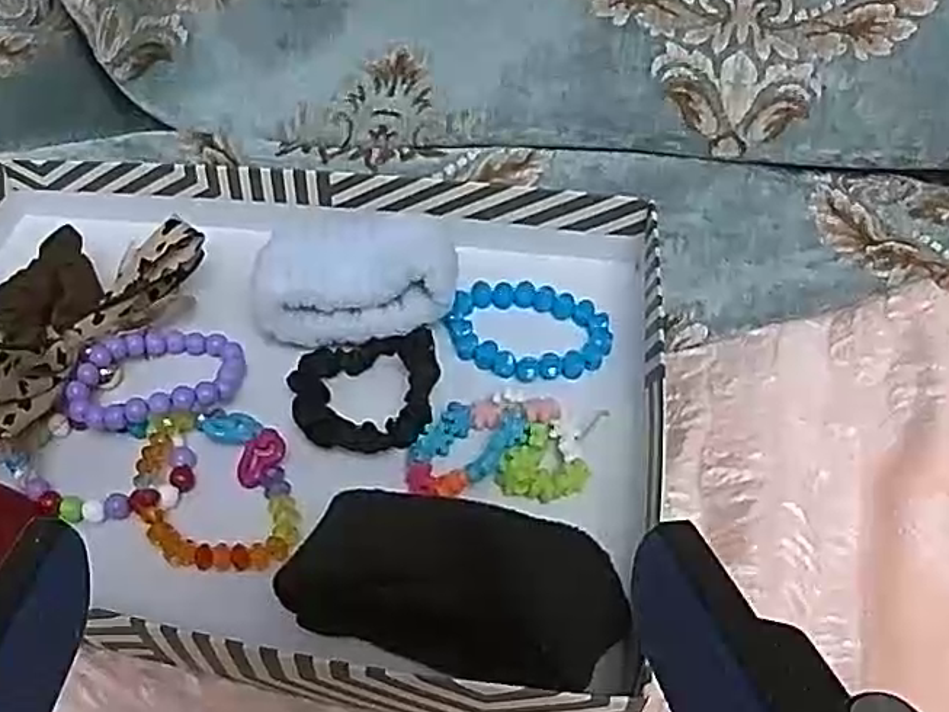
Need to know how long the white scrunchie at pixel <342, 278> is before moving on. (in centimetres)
8.1 centimetres, roughly.
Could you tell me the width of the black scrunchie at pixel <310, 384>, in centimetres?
Maybe 5.6 centimetres.
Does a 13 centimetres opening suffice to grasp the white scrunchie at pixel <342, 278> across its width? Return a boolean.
true
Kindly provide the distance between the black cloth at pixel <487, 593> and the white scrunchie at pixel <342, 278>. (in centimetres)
Roughly 14.9 centimetres.
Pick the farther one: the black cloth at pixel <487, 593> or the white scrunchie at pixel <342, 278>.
That would be the white scrunchie.
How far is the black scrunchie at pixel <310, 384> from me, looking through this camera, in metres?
Depth: 0.347 metres.
